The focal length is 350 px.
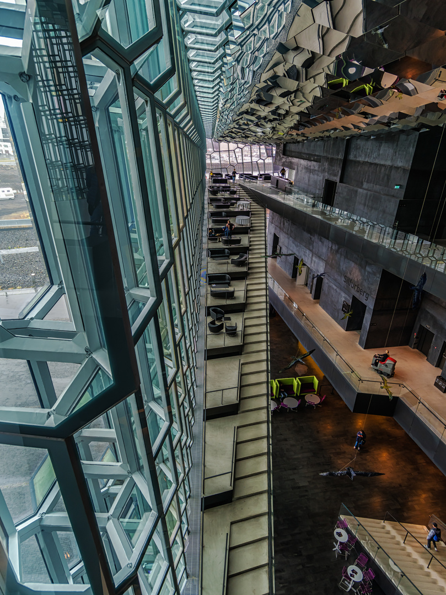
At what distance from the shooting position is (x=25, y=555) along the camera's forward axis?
240 centimetres

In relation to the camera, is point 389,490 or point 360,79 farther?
point 389,490

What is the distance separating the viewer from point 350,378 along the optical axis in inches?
622

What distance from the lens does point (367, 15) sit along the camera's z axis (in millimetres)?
5980

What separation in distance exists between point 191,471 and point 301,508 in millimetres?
6663

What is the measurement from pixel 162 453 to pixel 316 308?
71.1 ft

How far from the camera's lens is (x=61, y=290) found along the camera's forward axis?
2057mm

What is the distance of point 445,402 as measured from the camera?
14.6m

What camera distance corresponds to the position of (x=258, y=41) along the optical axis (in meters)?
8.05

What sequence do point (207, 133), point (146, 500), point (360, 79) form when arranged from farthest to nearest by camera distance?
point (207, 133)
point (360, 79)
point (146, 500)

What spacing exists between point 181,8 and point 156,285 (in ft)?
23.1

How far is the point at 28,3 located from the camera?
58.7 inches

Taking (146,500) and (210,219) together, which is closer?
(146,500)

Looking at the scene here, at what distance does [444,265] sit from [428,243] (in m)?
1.68

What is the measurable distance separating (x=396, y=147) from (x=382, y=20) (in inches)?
509

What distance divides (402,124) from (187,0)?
11.4 m

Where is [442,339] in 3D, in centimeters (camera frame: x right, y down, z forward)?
(1033, 196, 1667)

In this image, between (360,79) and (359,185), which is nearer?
(360,79)

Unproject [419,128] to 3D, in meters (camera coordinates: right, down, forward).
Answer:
(8.37, -7.23, 15.10)

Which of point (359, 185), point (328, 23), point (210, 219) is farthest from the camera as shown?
point (210, 219)

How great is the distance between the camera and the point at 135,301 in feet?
12.3

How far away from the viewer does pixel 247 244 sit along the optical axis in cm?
2214

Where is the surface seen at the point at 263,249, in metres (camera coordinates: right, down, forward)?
(2.61, -3.05, 22.67)
